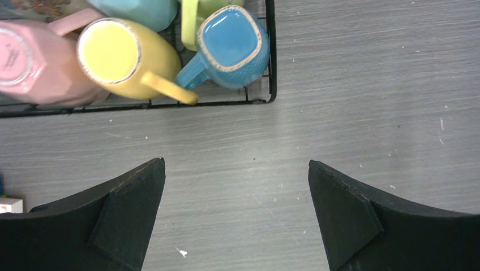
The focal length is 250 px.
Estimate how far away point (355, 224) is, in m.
0.090
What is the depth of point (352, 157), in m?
0.358
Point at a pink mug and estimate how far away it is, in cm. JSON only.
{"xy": [44, 79], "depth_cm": 21.2}
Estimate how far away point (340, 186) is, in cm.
10.3
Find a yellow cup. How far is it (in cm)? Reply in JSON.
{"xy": [129, 59], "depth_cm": 21.3}
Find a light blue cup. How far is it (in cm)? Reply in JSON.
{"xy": [228, 61], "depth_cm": 21.1}
